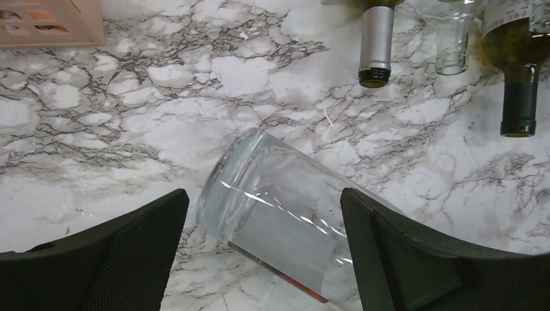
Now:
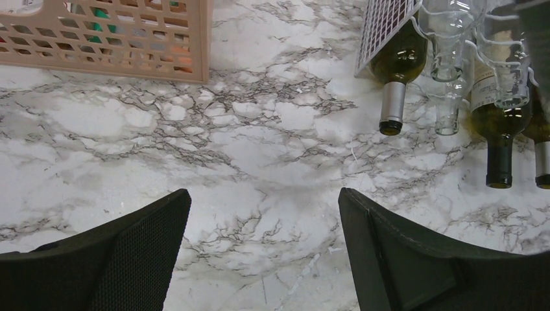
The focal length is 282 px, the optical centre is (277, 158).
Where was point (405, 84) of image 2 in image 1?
[392, 8]
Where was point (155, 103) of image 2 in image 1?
[28, 87]
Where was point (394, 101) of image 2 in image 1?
[377, 37]
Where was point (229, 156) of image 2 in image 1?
[155, 147]
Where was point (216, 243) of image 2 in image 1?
hidden
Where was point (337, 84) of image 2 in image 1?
[298, 18]
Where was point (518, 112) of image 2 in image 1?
out of view
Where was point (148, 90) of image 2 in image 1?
[13, 67]
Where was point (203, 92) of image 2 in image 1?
[101, 58]
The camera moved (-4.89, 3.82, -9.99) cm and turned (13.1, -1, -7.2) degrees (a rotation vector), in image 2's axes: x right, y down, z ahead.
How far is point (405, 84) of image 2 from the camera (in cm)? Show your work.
In image 1: (392, 8)
Lens distortion: small
Corrected for the turn = (392, 8) rotated by (-13.1, 1, 7.2) degrees = (401, 96)
Shift in y = 96 - 84 = 12 px
Pixels from centre = 96 - 158 = -62 px
Depth = (focal length × move down - pixels from centre × move ahead) / shift = (282 × 3.82 - (-62) × (-9.99)) / 12 = (1077.24 - 619.38) / 12 = 457.86 / 12 = 38.2 cm
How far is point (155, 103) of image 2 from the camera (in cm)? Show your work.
In image 1: (28, 87)
Lens distortion: small
Corrected for the turn = (28, 87) rotated by (-13.1, 1, 7.2) degrees = (53, 125)
Shift in x = 53 - 155 = -102 px
Pixels from centre = 53 - 277 = -224 px
Depth = (focal length × move right - pixels from centre × move ahead) / shift = (282 × (-4.89) - (-224) × (-9.99)) / (-102) = (-1378.98 - 2237.76) / (-102) = -3616.74 / (-102) = 35.5 cm
